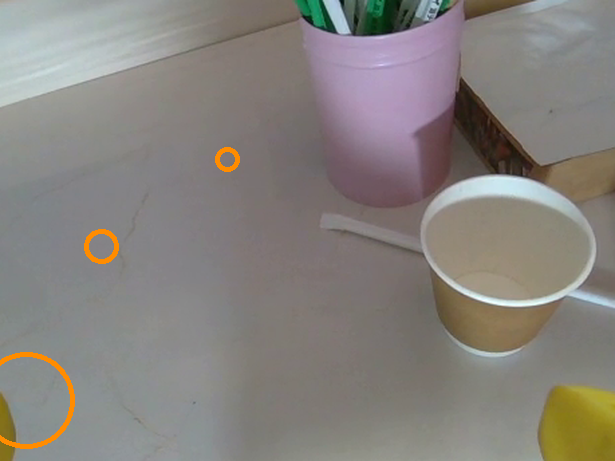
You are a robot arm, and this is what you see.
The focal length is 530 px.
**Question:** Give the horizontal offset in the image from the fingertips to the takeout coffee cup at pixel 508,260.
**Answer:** Right: 6.2 inches

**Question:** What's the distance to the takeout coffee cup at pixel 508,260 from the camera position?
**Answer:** 13.8 inches

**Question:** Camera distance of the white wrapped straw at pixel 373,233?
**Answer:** 16.1 inches

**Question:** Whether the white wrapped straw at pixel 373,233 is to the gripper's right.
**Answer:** Yes

